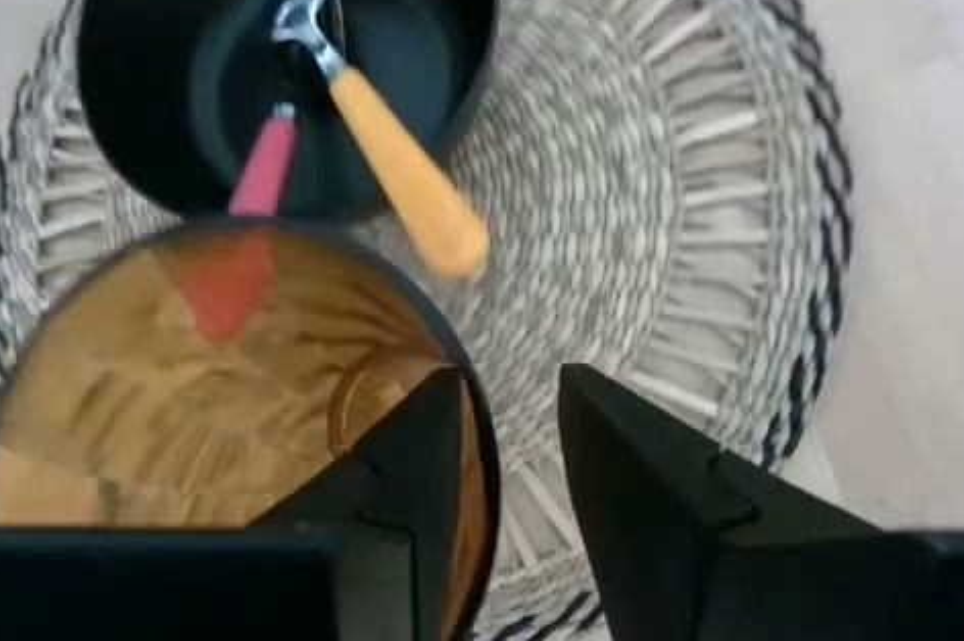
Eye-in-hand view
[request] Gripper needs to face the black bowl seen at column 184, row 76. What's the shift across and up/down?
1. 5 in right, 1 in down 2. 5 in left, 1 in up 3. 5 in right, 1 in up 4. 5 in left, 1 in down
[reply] 2
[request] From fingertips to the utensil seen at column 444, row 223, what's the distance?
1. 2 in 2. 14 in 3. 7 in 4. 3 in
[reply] 4
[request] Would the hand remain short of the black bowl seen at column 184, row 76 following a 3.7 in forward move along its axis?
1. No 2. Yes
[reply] 2
